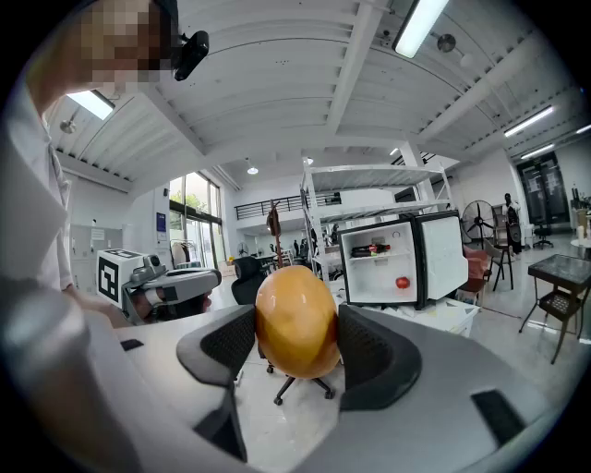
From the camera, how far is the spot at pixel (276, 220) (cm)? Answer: The depth of the spot at pixel (276, 220) is 140.5 cm.
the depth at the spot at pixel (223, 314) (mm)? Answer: Looking through the camera, the spot at pixel (223, 314) is about 71 mm away.
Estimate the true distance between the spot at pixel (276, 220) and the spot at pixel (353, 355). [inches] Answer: The spot at pixel (276, 220) and the spot at pixel (353, 355) sit about 54.3 in from each other.
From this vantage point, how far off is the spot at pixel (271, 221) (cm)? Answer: The estimated depth of the spot at pixel (271, 221) from the camera is 139.6 cm.
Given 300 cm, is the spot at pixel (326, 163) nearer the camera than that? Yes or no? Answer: No
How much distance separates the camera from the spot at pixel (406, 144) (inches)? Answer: The z-distance from the camera to the spot at pixel (406, 144) is 71.0 in.
